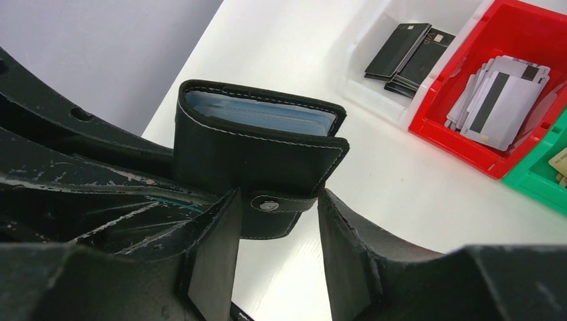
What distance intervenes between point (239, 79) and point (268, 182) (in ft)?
1.431

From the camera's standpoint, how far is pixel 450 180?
37.8 cm

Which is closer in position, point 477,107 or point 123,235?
point 123,235

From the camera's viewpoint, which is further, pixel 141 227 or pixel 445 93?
pixel 445 93

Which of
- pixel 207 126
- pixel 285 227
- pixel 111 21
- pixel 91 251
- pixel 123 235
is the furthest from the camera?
pixel 111 21

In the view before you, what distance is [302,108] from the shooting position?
0.424ft

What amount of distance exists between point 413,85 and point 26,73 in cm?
41.5

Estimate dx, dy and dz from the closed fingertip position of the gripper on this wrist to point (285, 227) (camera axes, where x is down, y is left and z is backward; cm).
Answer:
(2.3, -0.4, -2.5)

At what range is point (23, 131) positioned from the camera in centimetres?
11.6

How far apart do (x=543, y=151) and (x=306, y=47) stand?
0.362 m

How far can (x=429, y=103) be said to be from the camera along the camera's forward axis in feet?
1.144

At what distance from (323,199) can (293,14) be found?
49.3 cm

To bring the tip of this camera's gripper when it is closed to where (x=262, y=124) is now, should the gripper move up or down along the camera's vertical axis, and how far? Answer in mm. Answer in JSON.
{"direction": "up", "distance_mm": 33}

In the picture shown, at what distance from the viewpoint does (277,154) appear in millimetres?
123

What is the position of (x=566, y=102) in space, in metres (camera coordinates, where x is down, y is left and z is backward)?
(-0.060, -0.289, -0.292)

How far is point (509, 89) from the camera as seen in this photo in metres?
0.357

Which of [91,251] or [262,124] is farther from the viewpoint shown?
[262,124]

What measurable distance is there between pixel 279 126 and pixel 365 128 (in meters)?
0.330

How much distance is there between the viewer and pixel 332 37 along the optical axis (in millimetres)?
492

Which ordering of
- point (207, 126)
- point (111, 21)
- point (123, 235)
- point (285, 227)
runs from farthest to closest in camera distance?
point (111, 21)
point (285, 227)
point (123, 235)
point (207, 126)

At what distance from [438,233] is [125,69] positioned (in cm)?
59.0

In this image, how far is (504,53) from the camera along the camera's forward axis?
1.238 ft

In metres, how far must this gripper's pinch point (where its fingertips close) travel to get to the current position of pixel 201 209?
0.042

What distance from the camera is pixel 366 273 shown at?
0.212 feet

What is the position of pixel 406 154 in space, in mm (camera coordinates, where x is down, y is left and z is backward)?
(-9, -174, -405)

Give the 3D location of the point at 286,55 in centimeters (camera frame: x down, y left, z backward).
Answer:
(-18.8, -0.8, -51.4)

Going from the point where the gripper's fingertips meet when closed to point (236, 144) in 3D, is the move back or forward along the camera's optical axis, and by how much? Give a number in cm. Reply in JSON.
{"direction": "back", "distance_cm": 3.2}
